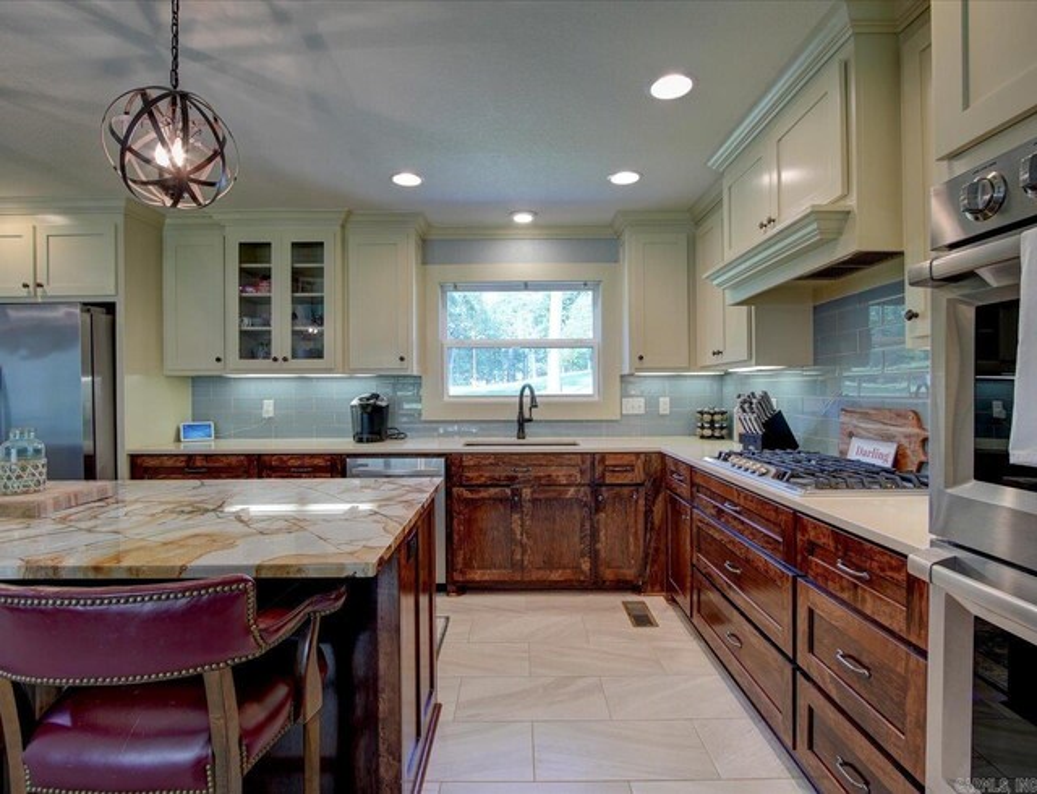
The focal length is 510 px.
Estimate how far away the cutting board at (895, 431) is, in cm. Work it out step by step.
Edges: (838, 439), (928, 439)
Actual span ≈ 35.0 cm
Apparent span = 928 - 838 = 90 px
Distance = focal length × actual span / apparent span = 510 × 35.0 / 90 = 198.3 cm
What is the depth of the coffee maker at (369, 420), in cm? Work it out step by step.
Edges: (370, 392), (370, 443)
Actual span ≈ 33.2 cm
Apparent span = 443 - 392 = 51 px
Distance = focal length × actual span / apparent span = 510 × 33.2 / 51 = 332.0 cm
